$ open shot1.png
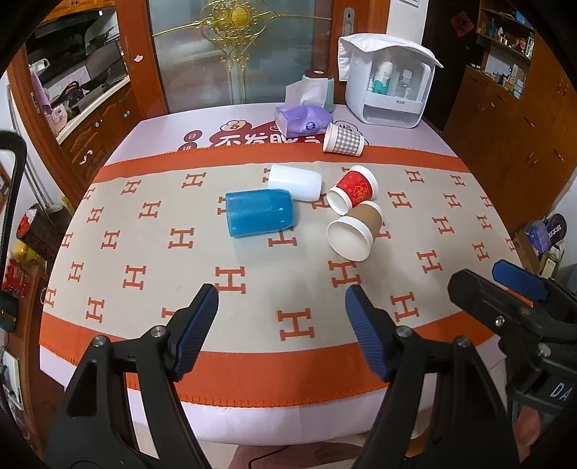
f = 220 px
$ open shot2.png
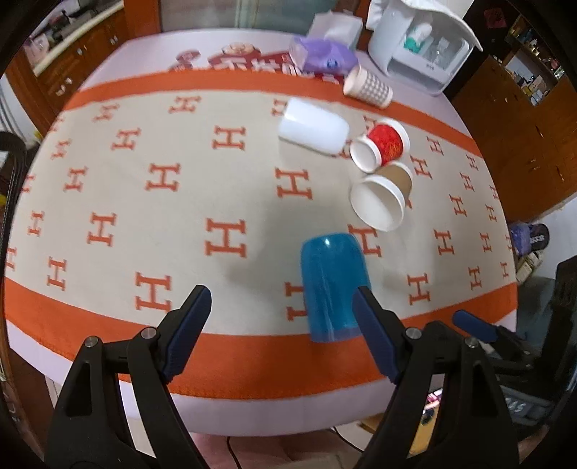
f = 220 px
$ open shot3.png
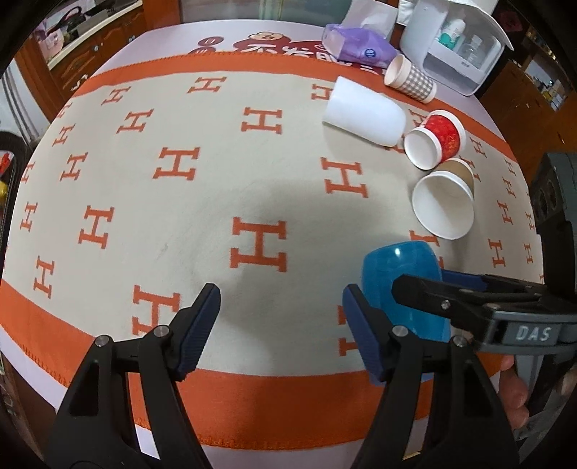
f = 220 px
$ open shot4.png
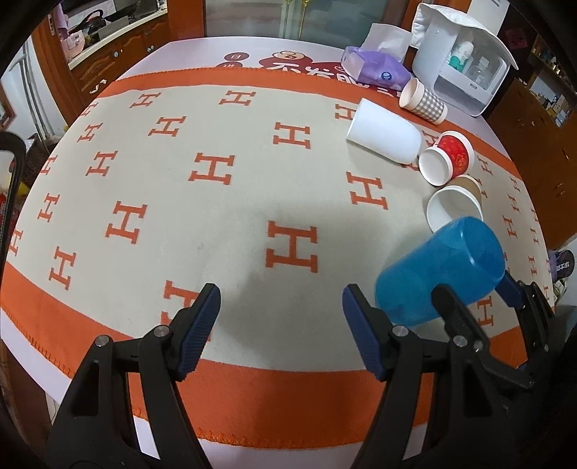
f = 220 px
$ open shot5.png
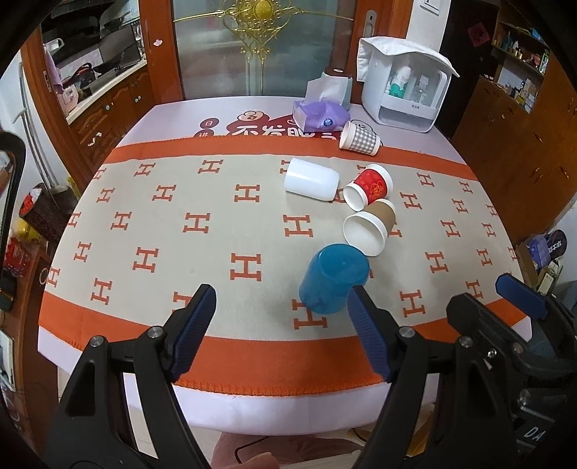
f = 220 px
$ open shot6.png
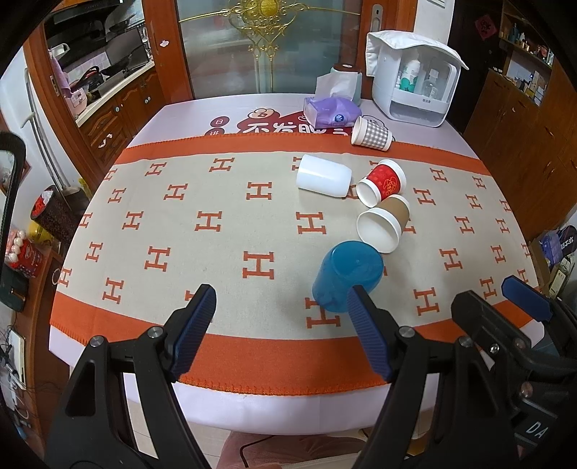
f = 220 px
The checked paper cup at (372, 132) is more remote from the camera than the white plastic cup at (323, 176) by 7.9 cm.
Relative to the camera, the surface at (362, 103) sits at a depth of 67.4 cm.
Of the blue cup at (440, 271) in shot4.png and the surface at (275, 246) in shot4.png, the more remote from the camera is the surface at (275, 246) in shot4.png.
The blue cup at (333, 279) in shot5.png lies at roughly 22.5 cm from the camera.
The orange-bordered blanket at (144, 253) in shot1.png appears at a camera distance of 35.1 cm.
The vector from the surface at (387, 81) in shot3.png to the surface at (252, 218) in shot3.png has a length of 36.9 cm.
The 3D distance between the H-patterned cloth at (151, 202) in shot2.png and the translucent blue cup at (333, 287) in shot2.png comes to 24.4 cm.
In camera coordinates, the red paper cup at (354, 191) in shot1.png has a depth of 37.1 cm.
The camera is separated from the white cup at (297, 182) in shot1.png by 38.4 cm.
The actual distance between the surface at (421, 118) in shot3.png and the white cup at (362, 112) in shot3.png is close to 19.5 cm.
